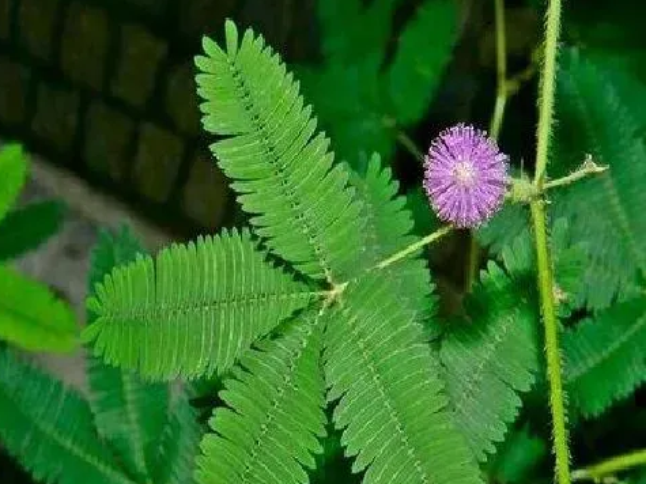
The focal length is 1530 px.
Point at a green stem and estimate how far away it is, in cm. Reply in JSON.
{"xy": [414, 248], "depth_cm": 27.3}
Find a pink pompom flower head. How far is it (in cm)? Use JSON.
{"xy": [465, 176], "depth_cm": 25.4}
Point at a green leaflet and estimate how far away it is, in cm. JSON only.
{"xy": [278, 157], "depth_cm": 27.2}
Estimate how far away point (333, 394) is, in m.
0.270
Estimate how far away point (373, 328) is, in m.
0.272
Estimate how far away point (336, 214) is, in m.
0.276
